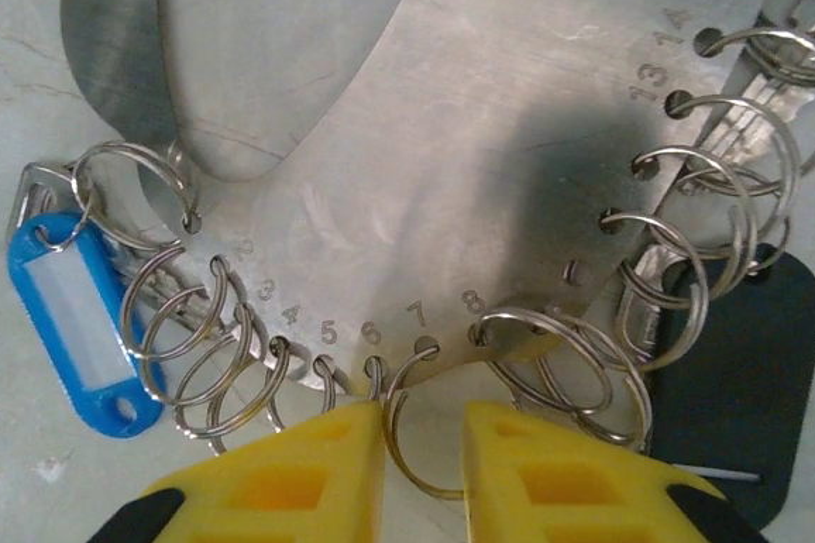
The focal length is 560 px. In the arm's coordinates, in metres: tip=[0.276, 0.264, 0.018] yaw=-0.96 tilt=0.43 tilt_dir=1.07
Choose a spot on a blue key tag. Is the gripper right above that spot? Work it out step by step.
Blue key tag: pixel (69, 288)
Where the gripper would land: (427, 414)
Offset right in the picture: about -0.075 m
Offset up in the picture: about 0.021 m
Picture right, in the arm's axes = (cos(yaw), sin(yaw)) = (cos(-0.96), sin(-0.96)) = (0.574, -0.819)
Picture up, in the arm's axes = (-sin(yaw), cos(yaw)) = (0.819, 0.574)
Move = offset right * picture right + offset up * picture up = -0.075 * (0.574, -0.819) + 0.021 * (0.819, 0.574) = (-0.026, 0.073) m
Goal = tip + move = (0.276, 0.264) + (-0.026, 0.073) = (0.250, 0.337) m
Distance to move = sqrt((-0.026)^2 + 0.073^2) = 0.077 m
Lined up (within 0.02 m)? 0.077 >= 0.02, so no
